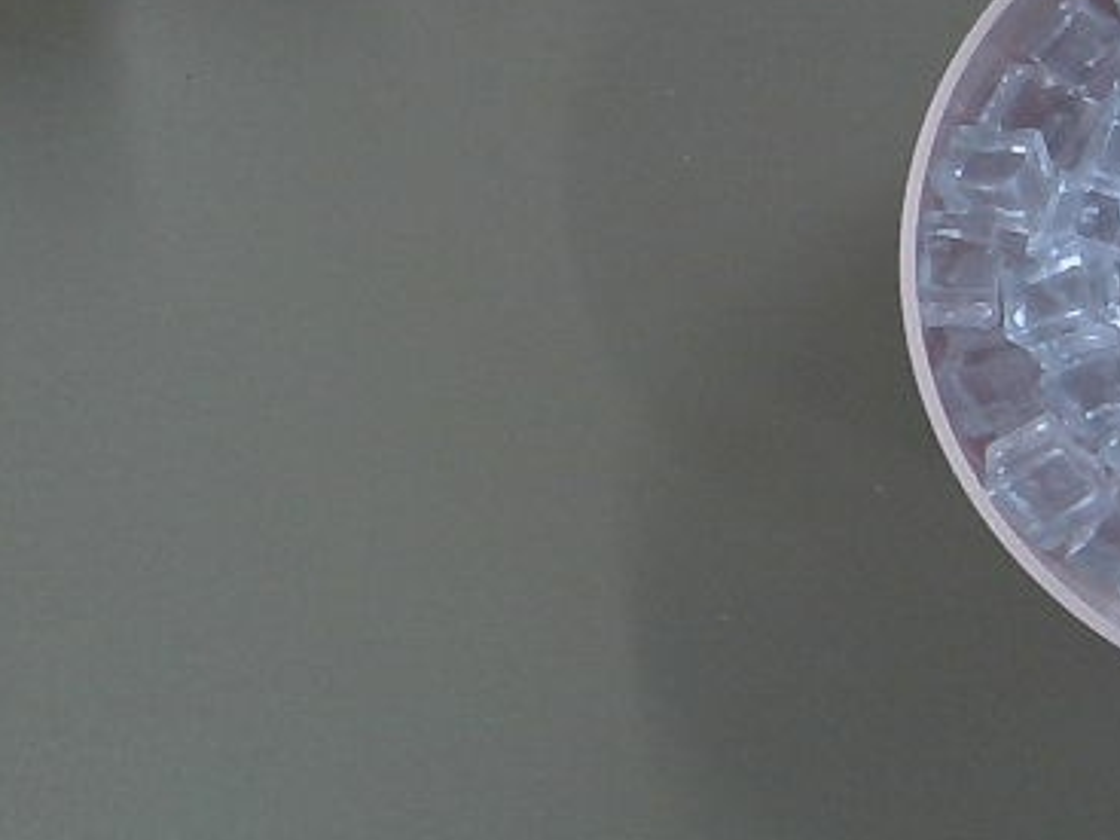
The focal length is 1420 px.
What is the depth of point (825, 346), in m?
0.417
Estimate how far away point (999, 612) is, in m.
0.406
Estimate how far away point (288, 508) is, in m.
0.418
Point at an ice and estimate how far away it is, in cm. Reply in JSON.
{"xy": [1045, 484], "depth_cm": 35.1}
